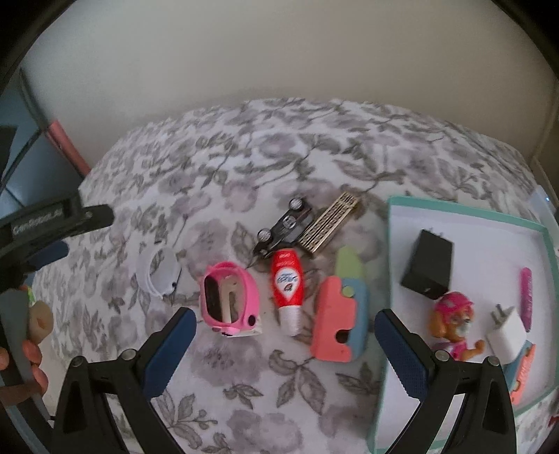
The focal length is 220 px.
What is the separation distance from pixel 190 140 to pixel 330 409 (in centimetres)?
48.5

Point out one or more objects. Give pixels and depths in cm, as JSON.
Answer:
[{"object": "red tube", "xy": [288, 286], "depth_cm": 17.8}, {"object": "black toy car", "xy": [285, 227], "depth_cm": 19.5}, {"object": "black charger", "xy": [427, 264], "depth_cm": 15.0}, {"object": "pink watch", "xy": [231, 299], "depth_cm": 17.6}, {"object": "teal-rimmed white tray", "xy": [465, 217], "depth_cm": 17.7}, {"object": "toy pup", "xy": [454, 323], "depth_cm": 11.8}]

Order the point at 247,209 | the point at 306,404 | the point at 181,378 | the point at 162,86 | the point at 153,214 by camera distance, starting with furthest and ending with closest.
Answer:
the point at 162,86
the point at 153,214
the point at 247,209
the point at 181,378
the point at 306,404

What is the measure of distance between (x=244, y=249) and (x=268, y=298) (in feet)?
0.200

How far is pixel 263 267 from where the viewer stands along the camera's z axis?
0.692 ft

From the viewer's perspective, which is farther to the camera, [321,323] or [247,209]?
[247,209]

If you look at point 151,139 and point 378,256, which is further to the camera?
point 151,139

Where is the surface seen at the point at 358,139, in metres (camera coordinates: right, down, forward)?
(0.106, -0.151, 0.264)

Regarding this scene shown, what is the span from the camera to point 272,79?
0.387 meters

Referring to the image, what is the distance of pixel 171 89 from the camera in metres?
0.448

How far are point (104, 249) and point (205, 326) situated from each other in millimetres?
257

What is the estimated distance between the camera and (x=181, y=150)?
1.199 ft

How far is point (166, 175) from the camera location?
331 millimetres

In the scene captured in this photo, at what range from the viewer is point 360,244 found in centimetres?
20.4

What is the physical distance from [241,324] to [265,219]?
0.419 feet

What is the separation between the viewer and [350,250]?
7.57 inches

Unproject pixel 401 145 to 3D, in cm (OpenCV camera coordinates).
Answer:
(17.9, -15.3, 26.4)

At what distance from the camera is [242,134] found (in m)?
0.342
